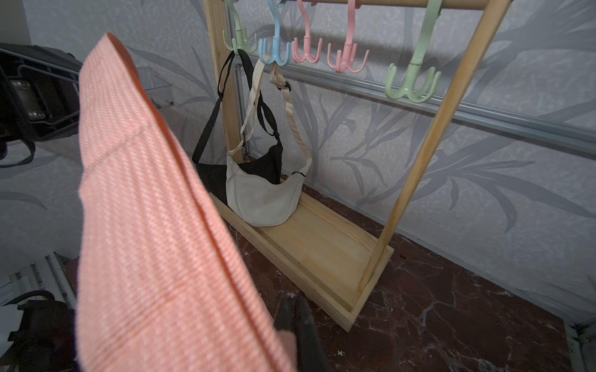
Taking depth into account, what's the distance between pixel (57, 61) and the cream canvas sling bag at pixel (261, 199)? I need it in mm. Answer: about 504mm
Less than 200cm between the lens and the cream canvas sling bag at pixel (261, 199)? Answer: yes
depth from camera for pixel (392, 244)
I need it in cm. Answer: about 66.0cm
